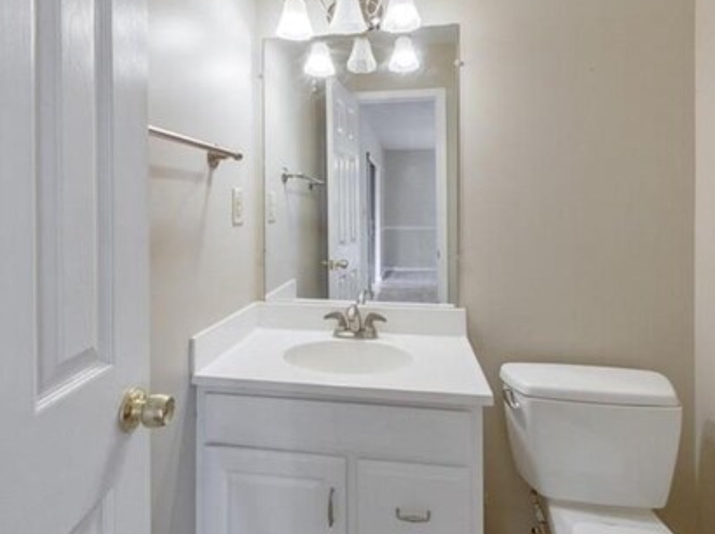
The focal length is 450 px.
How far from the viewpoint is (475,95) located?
1.50m

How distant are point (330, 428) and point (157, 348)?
0.46 metres

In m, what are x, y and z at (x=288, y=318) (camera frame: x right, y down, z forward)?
(-0.25, 0.17, 1.65)

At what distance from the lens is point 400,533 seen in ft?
3.83

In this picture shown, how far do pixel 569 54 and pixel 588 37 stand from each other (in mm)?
81

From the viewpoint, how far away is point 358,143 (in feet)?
5.34

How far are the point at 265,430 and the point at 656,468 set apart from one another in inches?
41.5

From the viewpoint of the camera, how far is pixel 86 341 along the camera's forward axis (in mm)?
544

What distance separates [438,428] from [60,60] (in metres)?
1.03

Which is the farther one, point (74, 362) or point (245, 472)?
point (245, 472)

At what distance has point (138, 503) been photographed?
0.68 metres

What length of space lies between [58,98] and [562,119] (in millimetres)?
1434

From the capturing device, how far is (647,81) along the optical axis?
1.40m

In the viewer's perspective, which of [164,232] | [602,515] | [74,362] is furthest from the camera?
[602,515]

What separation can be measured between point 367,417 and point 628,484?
76 cm

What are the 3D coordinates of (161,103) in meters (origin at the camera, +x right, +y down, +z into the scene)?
(-0.45, -0.38, 1.02)

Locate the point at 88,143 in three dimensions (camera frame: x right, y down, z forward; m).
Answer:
(-0.32, -0.15, 0.53)

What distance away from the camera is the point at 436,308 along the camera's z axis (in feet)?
5.19

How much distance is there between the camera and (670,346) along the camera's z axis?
148 cm

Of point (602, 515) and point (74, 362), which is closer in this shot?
point (74, 362)

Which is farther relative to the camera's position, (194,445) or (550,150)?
(550,150)

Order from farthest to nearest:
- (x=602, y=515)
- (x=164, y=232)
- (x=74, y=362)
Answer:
1. (x=602, y=515)
2. (x=164, y=232)
3. (x=74, y=362)

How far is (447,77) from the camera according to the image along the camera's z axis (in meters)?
1.51
